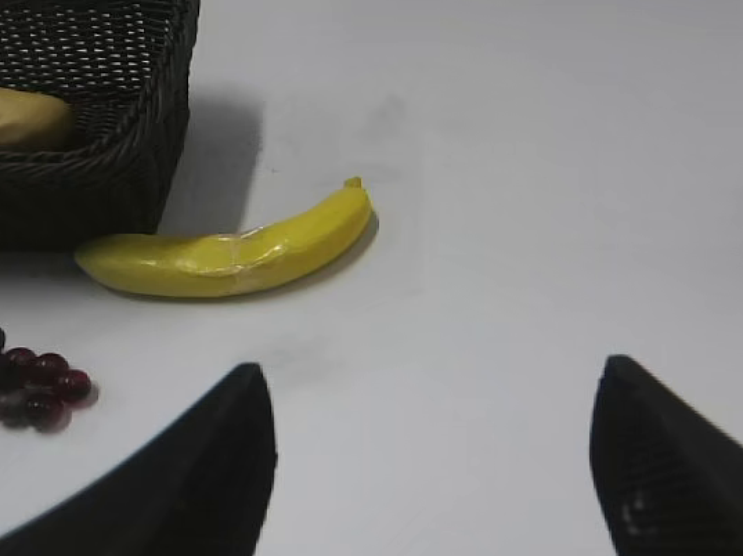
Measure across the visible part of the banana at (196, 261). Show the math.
Physical size ≈ 16.4 cm
Opposite edges: (102, 284), (371, 219)
Apparent size = √((371 − 102)² + (284 − 219)²) = 277 px
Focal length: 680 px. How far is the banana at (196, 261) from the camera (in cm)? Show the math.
Distance = focal length × physical size / apparent size = 680 × 16.4 / 277 = 40.3 cm
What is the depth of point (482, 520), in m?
0.332
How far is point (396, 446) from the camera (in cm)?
35.6
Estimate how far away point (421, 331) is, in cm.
40.0
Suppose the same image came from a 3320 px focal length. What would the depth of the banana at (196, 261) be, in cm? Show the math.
Distance = focal length × physical size / apparent size = 3320 × 16.4 / 277 = 196.6 cm
